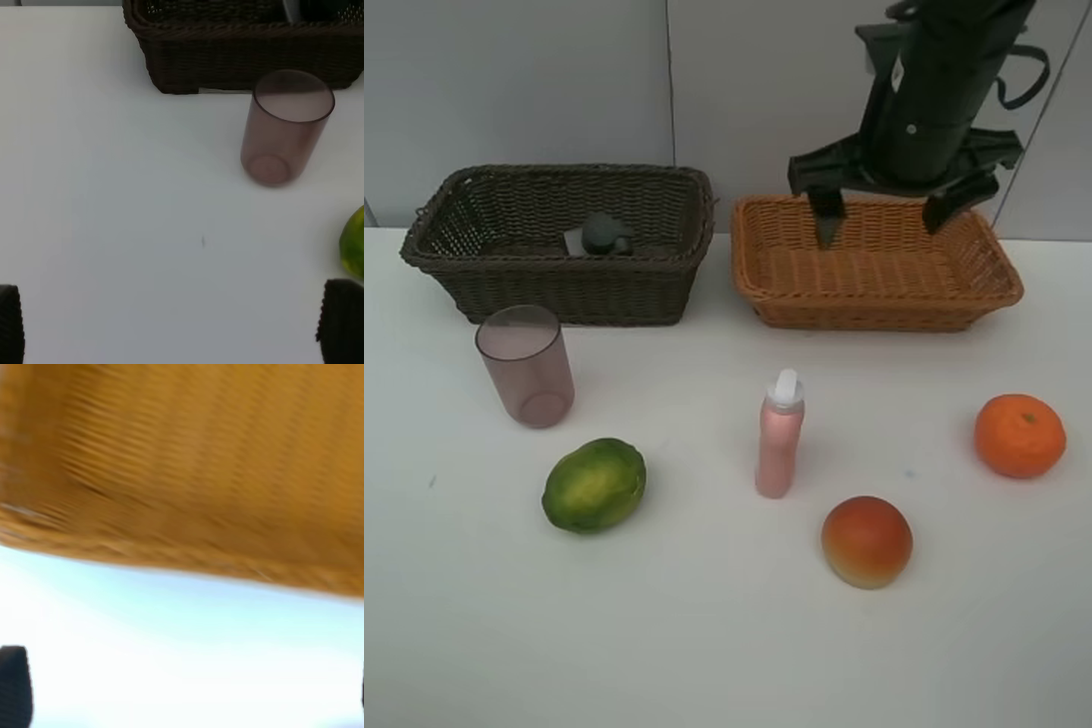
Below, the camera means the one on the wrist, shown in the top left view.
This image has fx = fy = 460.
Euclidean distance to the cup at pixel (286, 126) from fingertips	28 cm
